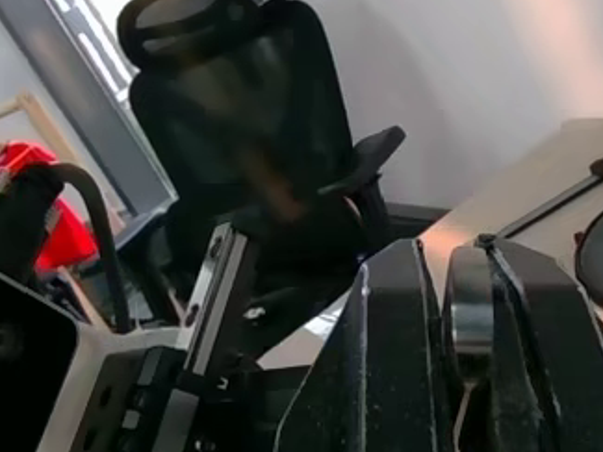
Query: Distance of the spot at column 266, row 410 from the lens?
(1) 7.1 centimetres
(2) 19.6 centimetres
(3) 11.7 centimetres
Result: (2) 19.6 centimetres
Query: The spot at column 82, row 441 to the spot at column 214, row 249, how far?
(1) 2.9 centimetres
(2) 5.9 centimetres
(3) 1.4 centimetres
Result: (2) 5.9 centimetres
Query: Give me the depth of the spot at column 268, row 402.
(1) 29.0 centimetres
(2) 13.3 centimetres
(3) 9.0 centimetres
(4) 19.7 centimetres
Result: (4) 19.7 centimetres
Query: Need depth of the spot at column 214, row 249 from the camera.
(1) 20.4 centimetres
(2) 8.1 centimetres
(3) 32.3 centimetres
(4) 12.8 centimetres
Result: (1) 20.4 centimetres
